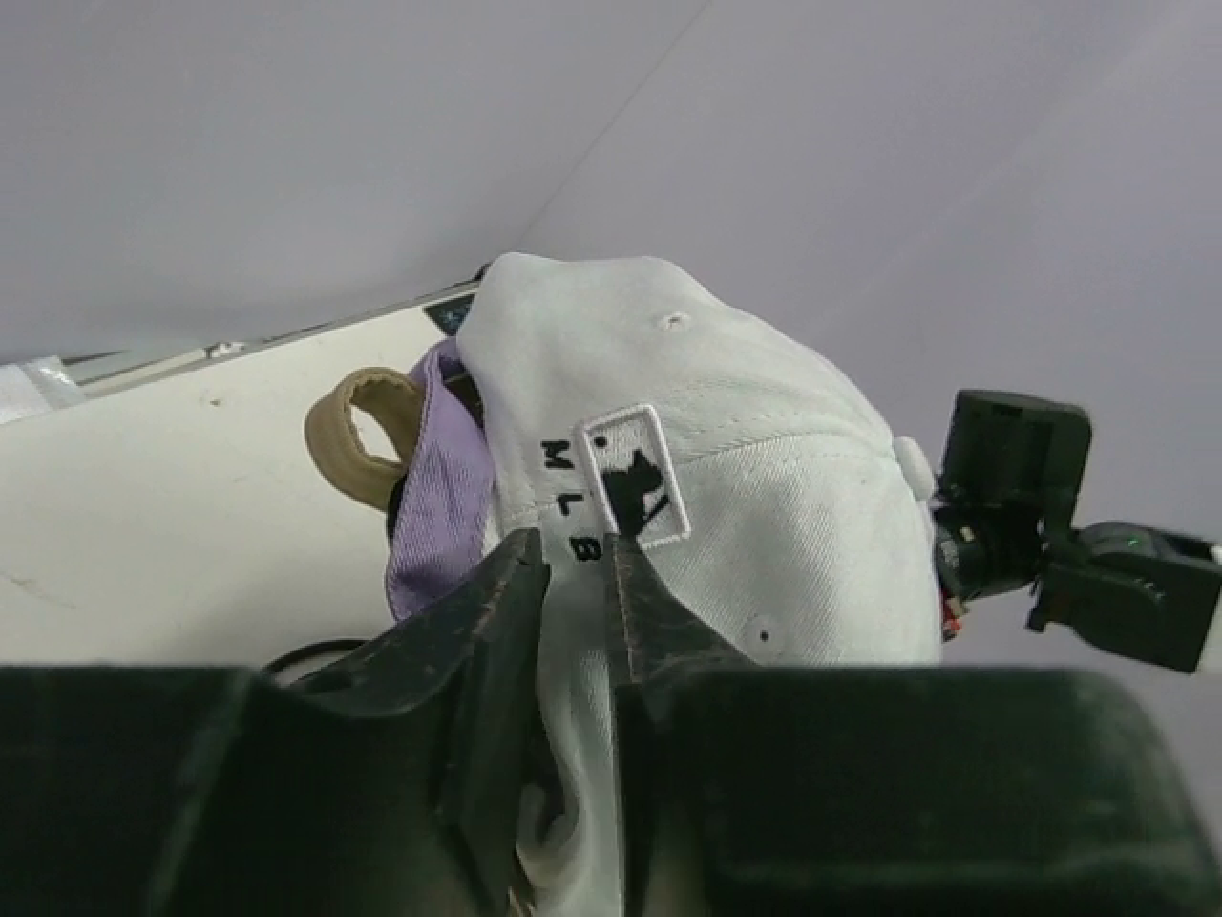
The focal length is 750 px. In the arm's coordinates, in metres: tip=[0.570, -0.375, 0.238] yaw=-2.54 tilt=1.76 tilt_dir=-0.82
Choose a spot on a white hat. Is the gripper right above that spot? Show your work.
White hat: at (655, 415)
Going straight down, the gripper lands at: (569, 550)
Error right in the image ≈ 0.002 m
Error up in the image ≈ 0.018 m
Image right, in the arm's axes = (cos(yaw), sin(yaw)) = (cos(-2.54), sin(-2.54)) = (-0.824, -0.566)
Image up, in the arm's axes = (-sin(yaw), cos(yaw)) = (0.566, -0.824)
Move = error right × image right + error up × image up = 0.002 × (-0.824, -0.566) + 0.018 × (0.566, -0.824) = (0.009, -0.016) m
Target = tip + move = (0.570, -0.375) + (0.009, -0.016) = (0.579, -0.391) m
Distance to move = √(0.009² + (-0.016)²) = 0.018 m
Lined up (within 0.02 m)? 0.018 < 0.02, so yes
